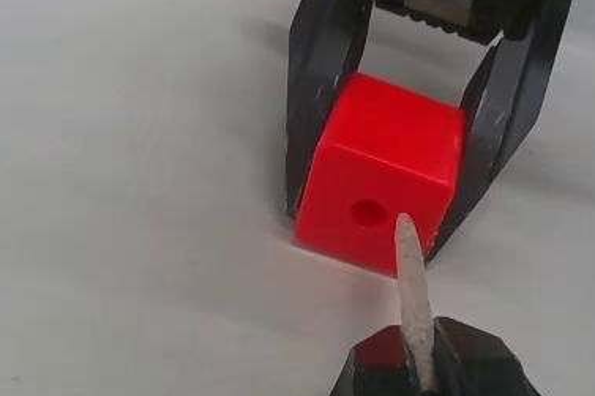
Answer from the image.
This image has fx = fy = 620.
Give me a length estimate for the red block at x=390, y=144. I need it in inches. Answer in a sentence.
The length of the red block at x=390, y=144 is about 1.5 in.

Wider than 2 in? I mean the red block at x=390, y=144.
nope

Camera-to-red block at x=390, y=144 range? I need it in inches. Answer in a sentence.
Measured from the camera, the red block at x=390, y=144 is 4.9 in away.

